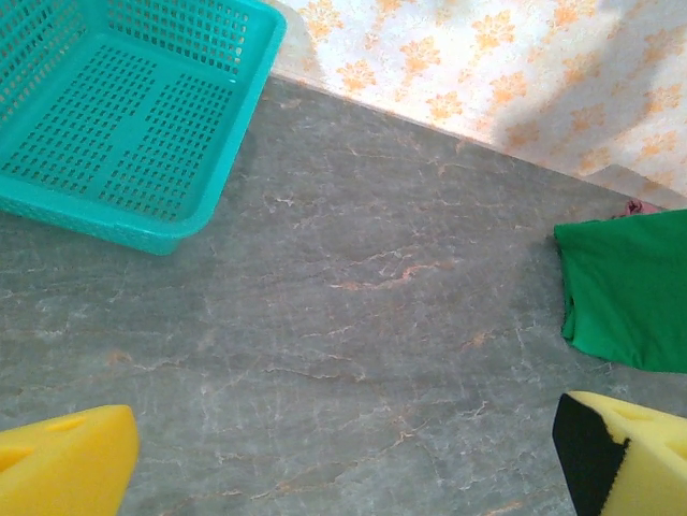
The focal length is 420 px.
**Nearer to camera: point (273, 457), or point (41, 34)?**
Point (273, 457).

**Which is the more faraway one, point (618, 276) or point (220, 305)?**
Point (618, 276).

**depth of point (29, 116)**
44.1 cm.

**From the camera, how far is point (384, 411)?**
41.4 cm.

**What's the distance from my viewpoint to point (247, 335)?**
40.8 cm.

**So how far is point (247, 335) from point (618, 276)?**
46.0 cm.

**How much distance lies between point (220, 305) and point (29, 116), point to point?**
28.9 cm.

